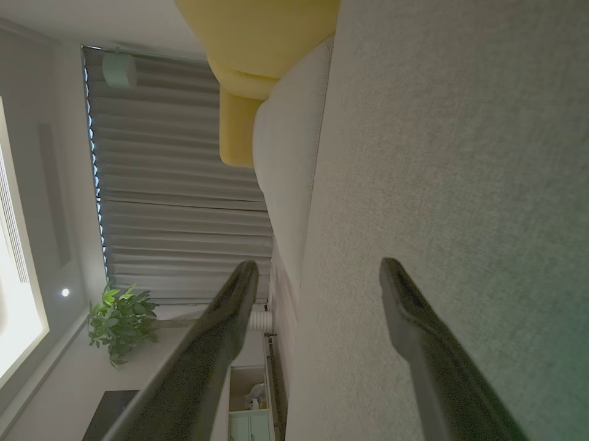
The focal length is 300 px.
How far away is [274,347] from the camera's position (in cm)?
329.7

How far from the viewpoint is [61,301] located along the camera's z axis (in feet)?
10.790

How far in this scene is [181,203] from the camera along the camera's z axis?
3.726m

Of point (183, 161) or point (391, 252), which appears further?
point (183, 161)

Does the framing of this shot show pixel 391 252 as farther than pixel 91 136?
No

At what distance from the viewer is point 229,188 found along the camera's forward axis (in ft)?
12.282

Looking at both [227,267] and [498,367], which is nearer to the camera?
[498,367]

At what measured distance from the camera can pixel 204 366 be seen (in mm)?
67

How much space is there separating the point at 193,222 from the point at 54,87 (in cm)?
187.4

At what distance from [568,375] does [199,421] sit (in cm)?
10.8

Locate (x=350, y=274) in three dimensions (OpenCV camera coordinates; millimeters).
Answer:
(44, 42, 233)

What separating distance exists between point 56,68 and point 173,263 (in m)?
2.334

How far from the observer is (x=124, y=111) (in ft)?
11.125

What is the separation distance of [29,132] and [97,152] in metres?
0.667

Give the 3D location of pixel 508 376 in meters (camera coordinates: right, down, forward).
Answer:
(0.079, 0.058, 0.101)

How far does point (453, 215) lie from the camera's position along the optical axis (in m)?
0.134

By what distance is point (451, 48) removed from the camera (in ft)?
0.471
